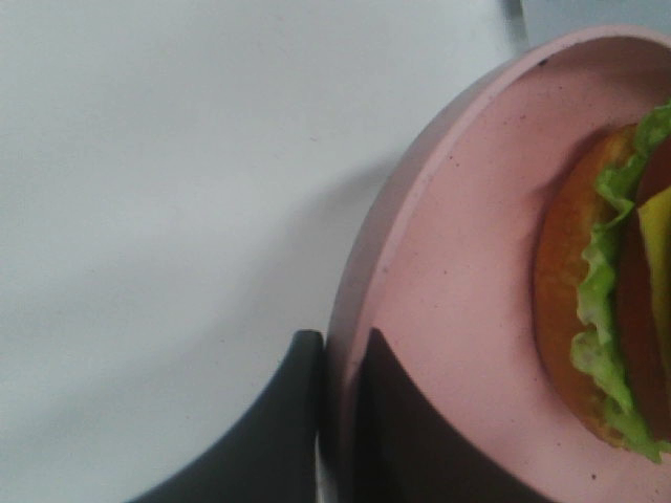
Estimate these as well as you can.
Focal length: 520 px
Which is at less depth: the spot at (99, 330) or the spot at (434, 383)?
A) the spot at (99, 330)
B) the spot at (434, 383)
B) the spot at (434, 383)
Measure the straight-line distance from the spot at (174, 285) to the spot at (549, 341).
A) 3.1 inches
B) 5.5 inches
B) 5.5 inches
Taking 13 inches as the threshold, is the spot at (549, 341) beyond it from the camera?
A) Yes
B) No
B) No
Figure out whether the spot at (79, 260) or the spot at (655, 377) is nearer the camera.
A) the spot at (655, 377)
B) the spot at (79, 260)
A) the spot at (655, 377)
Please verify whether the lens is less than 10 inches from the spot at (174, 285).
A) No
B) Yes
B) Yes
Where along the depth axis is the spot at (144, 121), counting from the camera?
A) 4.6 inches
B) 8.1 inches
B) 8.1 inches
